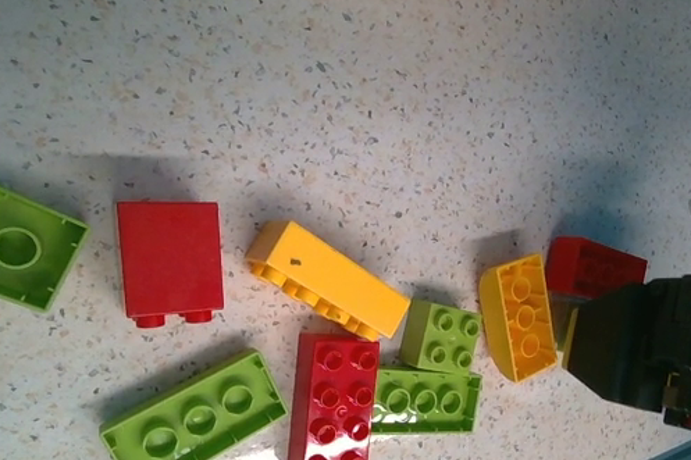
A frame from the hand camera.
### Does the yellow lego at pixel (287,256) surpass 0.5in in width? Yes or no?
yes

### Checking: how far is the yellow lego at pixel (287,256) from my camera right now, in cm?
That's 20.5cm.

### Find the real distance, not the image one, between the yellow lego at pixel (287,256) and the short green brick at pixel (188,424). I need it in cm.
Roughly 7.9cm in a straight line.

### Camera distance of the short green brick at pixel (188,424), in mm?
Its depth is about 214mm.

